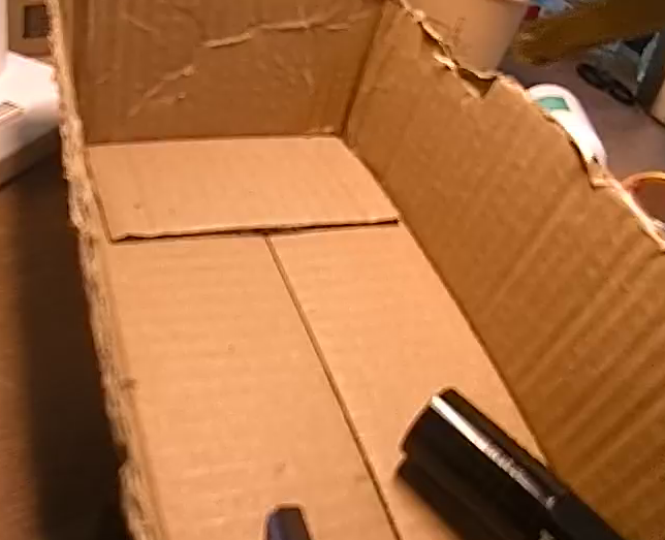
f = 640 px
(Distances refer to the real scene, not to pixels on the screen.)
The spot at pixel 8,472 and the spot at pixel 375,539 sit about 0.084 m from each other.
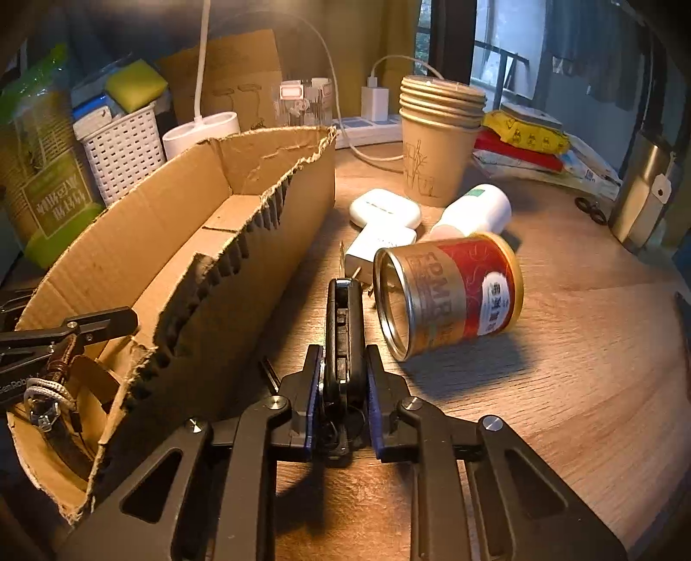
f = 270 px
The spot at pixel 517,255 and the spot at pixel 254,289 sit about 0.198 m from each other.
